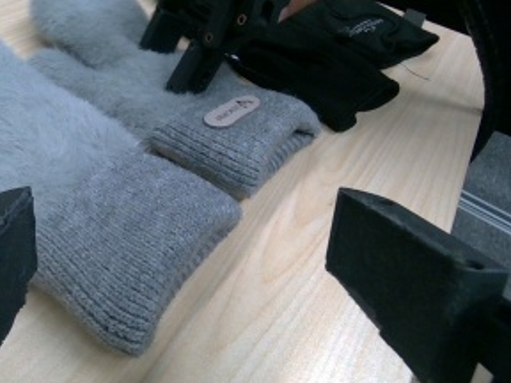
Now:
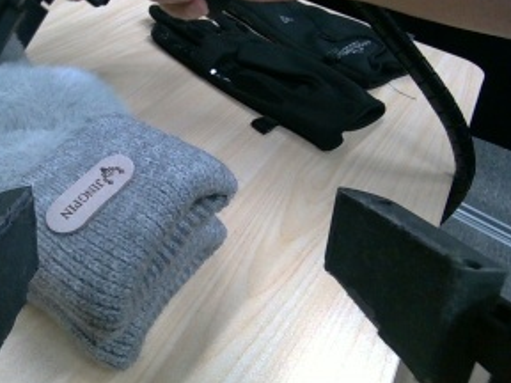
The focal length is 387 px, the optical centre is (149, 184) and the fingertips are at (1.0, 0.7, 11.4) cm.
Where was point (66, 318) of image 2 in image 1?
[76, 306]
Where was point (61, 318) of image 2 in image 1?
[71, 302]
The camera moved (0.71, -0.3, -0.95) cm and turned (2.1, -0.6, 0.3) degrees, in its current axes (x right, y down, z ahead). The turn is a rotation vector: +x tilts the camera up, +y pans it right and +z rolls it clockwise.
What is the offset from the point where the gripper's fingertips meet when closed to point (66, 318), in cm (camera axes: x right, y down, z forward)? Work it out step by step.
In image 1: (76, 306)
Lens distortion: small
With the camera's turn undone = (76, 306) rotated by (-2.1, 0.6, -0.3) degrees = (80, 322)
Shift in x = 80 − 66 = 14 px
Pixels from centre = 80 − 149 = -69 px
Depth = (focal length × move right − pixels from centre × move ahead) ÷ shift = (387 × 0.71 − (-69) × (-0.95)) ÷ 14 = (274.77 − 65.55) ÷ 14 = 209.22 ÷ 14 = 14.9 cm
Right of the camera = (x − centre x) × depth ÷ focal length = (66 − 149) × 14.9 ÷ 387 = -3.2 cm
Down from the camera = (y − centre y) × depth ÷ focal length = (318 − 184) × 14.9 ÷ 387 = 5.2 cm
Offset = (right, down, depth) − fingertips = (-3.2, 5.2, 14.9) − (1.0, 0.7, 11.4) = (-4.2, 4.5, 3.5) cm
Would the fingertips close on that exact spot? no
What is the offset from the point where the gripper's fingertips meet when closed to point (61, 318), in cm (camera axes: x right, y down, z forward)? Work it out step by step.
In image 1: (71, 302)
Lens distortion: small
With the camera's turn undone = (71, 302) rotated by (-2.1, 0.6, -0.3) degrees = (75, 318)
Shift in x = 75 − 61 = 14 px
Pixels from centre = 75 − 149 = -74 px
Depth = (focal length × move right − pixels from centre × move ahead) ÷ shift = (387 × 0.71 − (-74) × (-0.95)) ÷ 14 = (274.77 − 70.3) ÷ 14 = 204.47 ÷ 14 = 14.6 cm
Right of the camera = (x − centre x) × depth ÷ focal length = (61 − 149) × 14.6 ÷ 387 = -3.3 cm
Down from the camera = (y − centre y) × depth ÷ focal length = (318 − 184) × 14.6 ÷ 387 = 5.1 cm
Offset = (right, down, depth) − fingertips = (-3.3, 5.1, 14.6) − (1.0, 0.7, 11.4) = (-4.3, 4.4, 3.2) cm
Would the fingertips close on that exact spot? no
